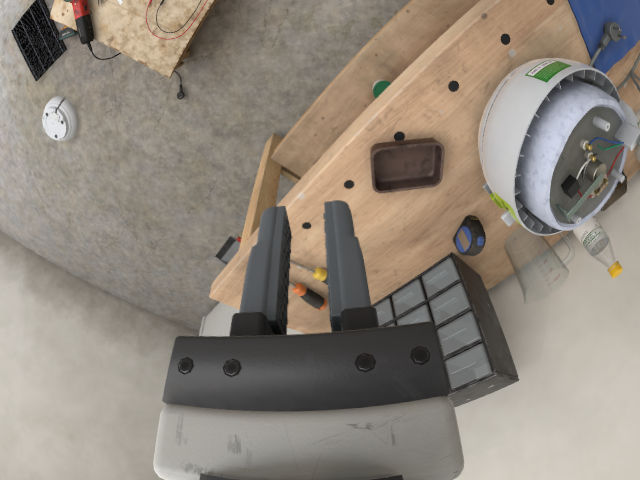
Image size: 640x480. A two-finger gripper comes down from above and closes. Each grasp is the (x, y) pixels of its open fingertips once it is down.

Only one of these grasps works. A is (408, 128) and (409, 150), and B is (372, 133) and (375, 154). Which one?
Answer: A

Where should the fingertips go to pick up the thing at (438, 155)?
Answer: [[393, 170], [407, 192]]

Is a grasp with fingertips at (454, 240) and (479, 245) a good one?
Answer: Yes

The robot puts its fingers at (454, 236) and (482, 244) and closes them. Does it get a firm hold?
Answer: Yes

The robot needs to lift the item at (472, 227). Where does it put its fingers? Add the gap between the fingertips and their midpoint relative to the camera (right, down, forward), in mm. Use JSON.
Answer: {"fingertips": [[452, 249], [487, 229]], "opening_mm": 85, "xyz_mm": [307, -1, 551]}

